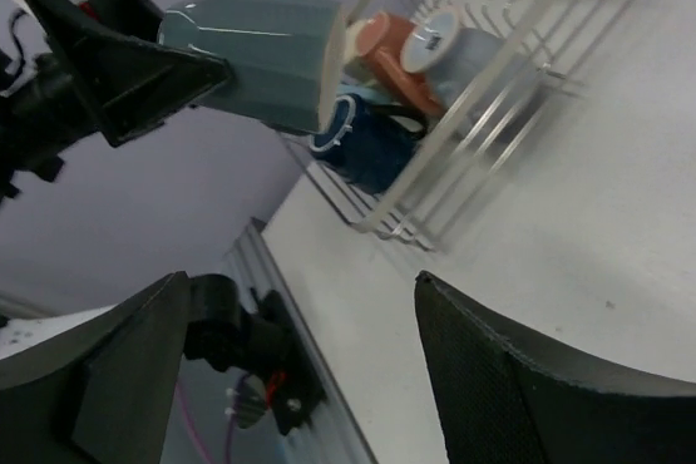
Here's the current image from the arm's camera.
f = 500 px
Prompt: Looking from the camera, where would a wedge on the light blue cup at (447,52) stop it from drifting sideways into the grey-green cup at (282,43), left or right?
Response: left

Prompt: If the light blue cup at (447,52) were stacked directly on top of the grey-green cup at (282,43), which way would the light blue cup at (447,52) have to shift sideways in the image: right or left?
Response: left

